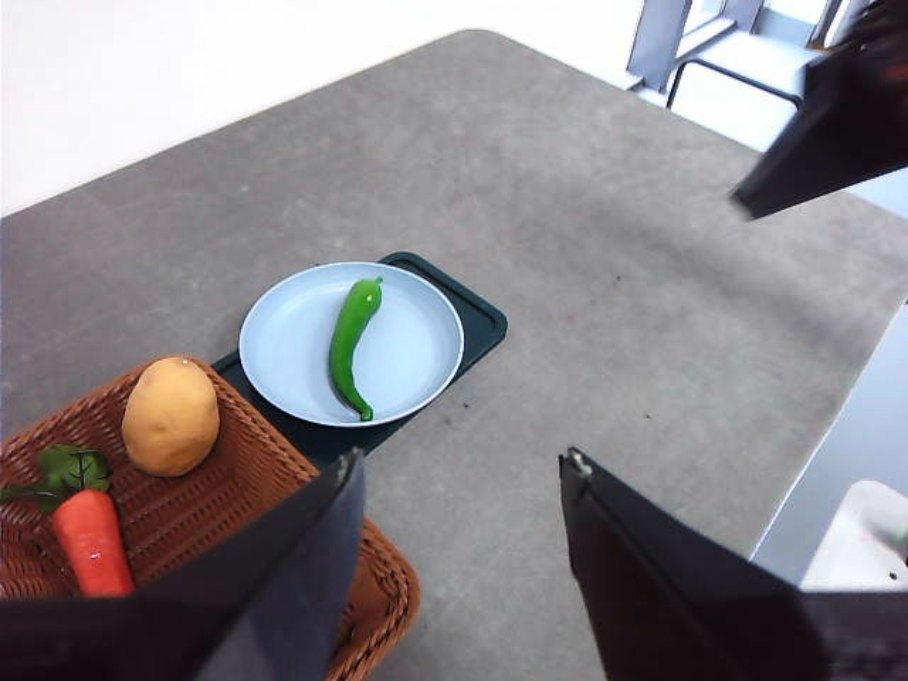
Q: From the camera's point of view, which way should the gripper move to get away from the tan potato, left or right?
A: right
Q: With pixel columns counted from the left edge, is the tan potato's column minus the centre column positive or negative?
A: negative
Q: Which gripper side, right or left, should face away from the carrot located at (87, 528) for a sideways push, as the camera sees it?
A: right
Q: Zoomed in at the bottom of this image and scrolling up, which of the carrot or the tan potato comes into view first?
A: the carrot
